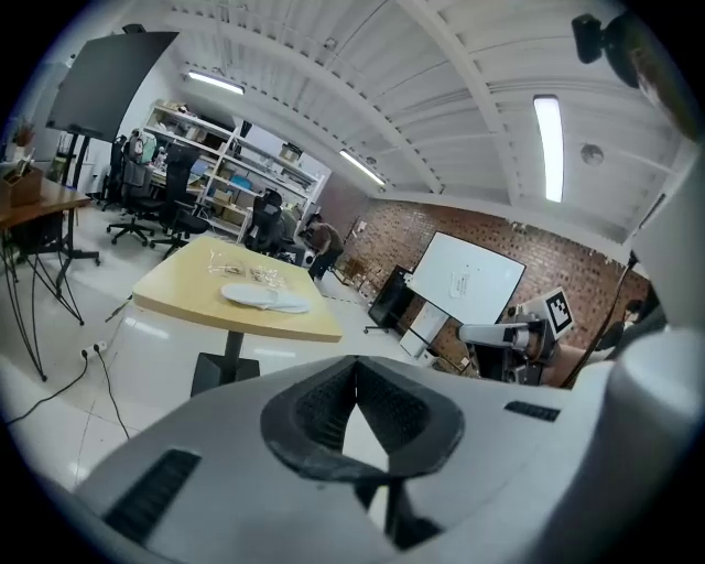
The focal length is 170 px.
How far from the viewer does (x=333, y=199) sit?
6756mm

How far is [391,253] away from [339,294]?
54.69 inches

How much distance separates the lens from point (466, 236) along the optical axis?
2.328 metres

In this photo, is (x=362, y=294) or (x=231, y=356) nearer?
(x=231, y=356)

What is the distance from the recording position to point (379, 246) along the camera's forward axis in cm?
383.8

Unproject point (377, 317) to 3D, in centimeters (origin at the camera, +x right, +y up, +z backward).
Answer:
(39.3, -69.6, -271.3)

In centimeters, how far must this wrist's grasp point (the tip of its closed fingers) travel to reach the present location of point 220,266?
64.8

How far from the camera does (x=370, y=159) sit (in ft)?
8.537

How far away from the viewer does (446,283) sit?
1.854m

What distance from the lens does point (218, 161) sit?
6.754 ft

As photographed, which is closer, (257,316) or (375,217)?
(257,316)

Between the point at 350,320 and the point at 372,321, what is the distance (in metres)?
0.524

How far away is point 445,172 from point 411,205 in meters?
1.071

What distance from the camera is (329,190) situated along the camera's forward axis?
7536 mm

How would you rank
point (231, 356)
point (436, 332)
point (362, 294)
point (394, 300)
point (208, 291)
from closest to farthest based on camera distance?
point (208, 291)
point (231, 356)
point (436, 332)
point (394, 300)
point (362, 294)

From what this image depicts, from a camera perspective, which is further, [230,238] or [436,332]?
[230,238]

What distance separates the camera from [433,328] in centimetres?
210.3

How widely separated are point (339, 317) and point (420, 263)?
1.335 m

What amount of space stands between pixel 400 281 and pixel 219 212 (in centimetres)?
396.3

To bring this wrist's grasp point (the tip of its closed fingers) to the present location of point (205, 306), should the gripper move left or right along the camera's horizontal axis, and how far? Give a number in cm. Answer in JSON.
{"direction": "left", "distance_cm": 36.5}

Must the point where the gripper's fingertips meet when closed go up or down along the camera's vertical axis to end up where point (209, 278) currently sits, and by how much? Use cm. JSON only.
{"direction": "up", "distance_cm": 4.7}

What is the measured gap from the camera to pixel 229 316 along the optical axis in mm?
343

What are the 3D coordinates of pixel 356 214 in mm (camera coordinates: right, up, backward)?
(83, 1938, -5026)

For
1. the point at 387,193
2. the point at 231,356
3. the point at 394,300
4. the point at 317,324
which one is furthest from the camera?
the point at 387,193

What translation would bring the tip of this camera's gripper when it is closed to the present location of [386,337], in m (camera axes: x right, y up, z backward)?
(0.483, -0.882, -2.305)

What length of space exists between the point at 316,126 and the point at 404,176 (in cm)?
222.0

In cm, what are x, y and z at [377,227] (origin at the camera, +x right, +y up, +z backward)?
(59.4, 122.8, -408.3)
